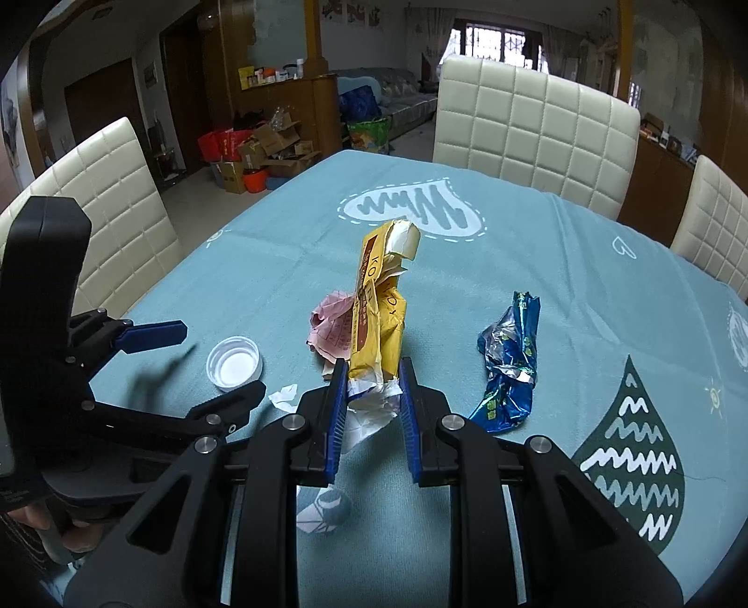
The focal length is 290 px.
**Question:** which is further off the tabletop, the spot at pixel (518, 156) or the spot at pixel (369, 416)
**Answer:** The spot at pixel (369, 416)

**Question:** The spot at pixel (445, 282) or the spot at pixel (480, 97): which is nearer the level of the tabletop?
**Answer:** The spot at pixel (445, 282)

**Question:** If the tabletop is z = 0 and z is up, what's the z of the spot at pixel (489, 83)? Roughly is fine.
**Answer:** ~14 cm

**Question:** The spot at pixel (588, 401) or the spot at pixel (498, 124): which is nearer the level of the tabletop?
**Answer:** The spot at pixel (588, 401)

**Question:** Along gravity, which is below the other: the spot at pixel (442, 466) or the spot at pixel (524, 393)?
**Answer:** The spot at pixel (524, 393)

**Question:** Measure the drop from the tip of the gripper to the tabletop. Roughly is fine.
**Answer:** ~4 cm

